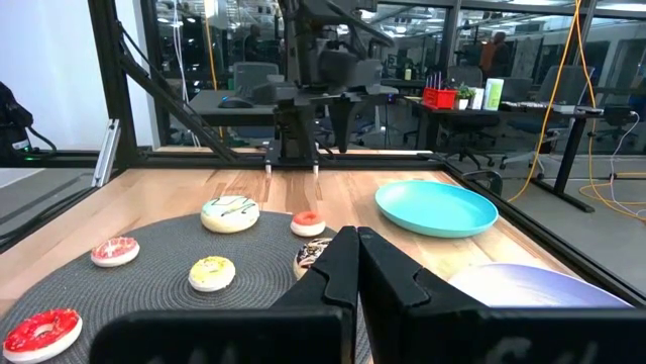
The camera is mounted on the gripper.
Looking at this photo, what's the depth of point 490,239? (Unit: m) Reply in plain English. Approximately 0.495 meters.
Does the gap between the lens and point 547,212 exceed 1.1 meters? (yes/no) yes
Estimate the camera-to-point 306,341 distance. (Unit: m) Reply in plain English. It's roughly 0.035 meters from the lens.
